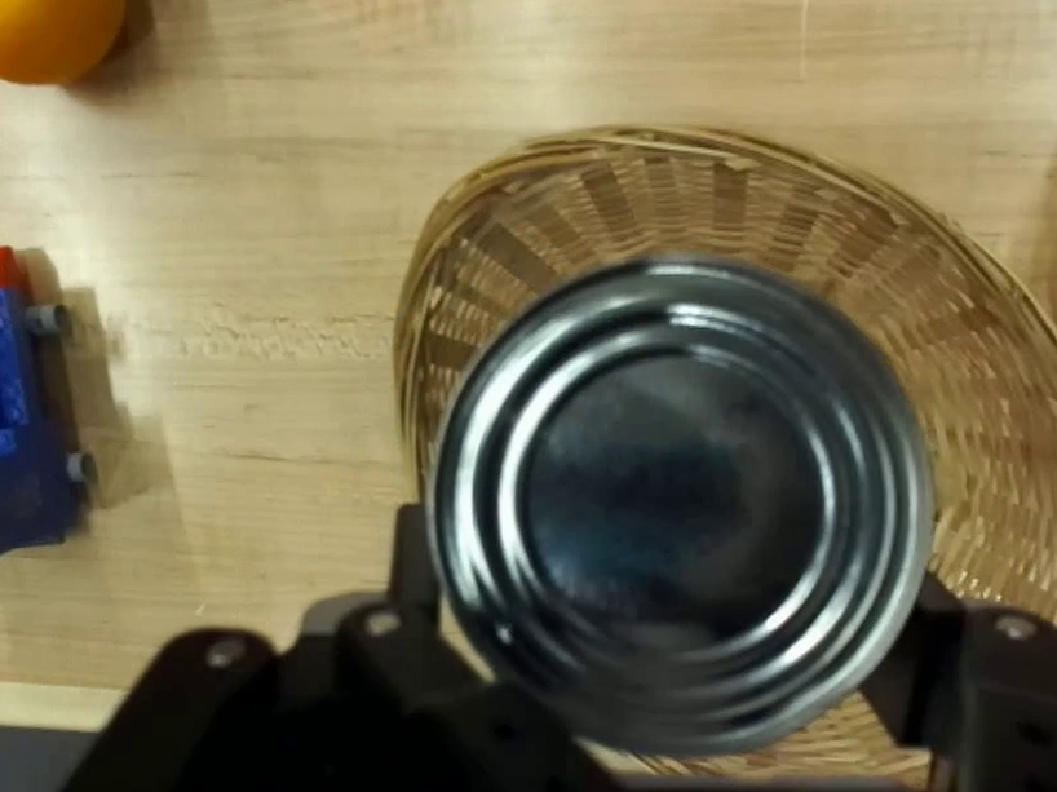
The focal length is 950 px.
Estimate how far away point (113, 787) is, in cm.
9.0
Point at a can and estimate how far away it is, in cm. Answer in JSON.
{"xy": [684, 478], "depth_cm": 12.4}
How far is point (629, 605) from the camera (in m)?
0.124
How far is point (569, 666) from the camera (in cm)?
12.3
